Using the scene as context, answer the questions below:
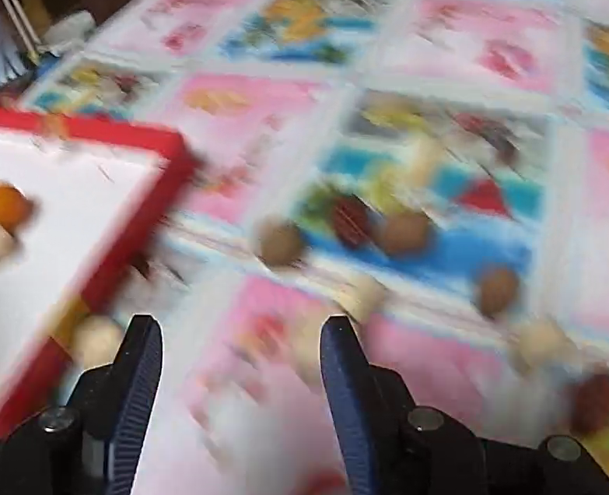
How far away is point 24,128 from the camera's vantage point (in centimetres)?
31.2

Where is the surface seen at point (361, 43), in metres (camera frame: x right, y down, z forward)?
(0.044, -0.146, 0.324)

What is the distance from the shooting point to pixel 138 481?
0.542ft

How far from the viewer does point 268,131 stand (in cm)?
28.3

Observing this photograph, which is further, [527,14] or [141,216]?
[527,14]

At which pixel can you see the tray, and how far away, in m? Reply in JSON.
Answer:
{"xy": [161, 175], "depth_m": 0.242}

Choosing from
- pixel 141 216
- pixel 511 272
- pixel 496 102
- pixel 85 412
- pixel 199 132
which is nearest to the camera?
pixel 85 412

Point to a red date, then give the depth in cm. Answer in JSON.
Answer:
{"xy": [351, 213], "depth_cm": 21.4}

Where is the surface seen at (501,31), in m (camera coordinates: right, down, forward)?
(0.150, -0.153, 0.306)

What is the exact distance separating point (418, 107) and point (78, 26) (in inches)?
71.65

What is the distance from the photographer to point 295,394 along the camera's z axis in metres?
0.18

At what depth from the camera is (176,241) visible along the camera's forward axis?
0.24m

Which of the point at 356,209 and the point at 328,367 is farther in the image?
the point at 356,209

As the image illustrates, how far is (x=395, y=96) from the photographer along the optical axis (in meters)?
0.28

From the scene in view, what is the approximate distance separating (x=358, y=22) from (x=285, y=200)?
188 mm

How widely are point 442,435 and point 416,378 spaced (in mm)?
102

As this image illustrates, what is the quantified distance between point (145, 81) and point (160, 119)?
0.07 m

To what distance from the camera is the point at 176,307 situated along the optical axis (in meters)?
0.22

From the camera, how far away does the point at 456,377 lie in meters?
0.17
